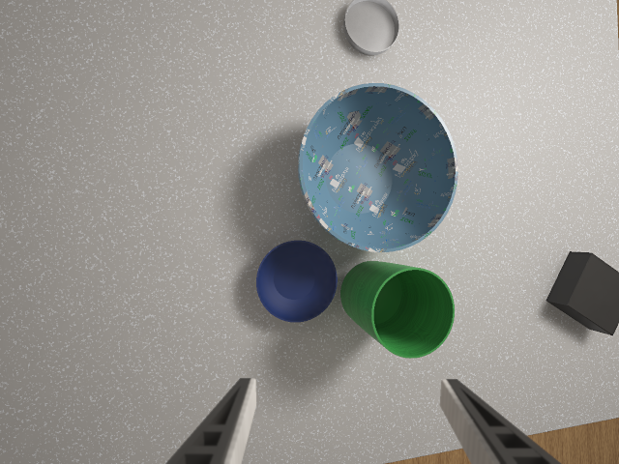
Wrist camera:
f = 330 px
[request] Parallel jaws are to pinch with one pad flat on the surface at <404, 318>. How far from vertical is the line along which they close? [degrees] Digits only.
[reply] 88
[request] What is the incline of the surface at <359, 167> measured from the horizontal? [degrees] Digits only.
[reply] 0
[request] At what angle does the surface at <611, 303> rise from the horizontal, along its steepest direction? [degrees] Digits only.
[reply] 0
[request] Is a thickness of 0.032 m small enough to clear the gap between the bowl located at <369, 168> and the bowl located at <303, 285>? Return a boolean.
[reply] false
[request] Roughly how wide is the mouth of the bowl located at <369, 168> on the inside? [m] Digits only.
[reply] 0.148
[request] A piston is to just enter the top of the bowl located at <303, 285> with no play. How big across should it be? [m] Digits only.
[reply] 0.079
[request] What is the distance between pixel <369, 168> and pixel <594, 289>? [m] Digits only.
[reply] 0.307
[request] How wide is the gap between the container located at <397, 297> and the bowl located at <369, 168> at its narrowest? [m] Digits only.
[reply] 0.012
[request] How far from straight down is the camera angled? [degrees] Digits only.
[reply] 11
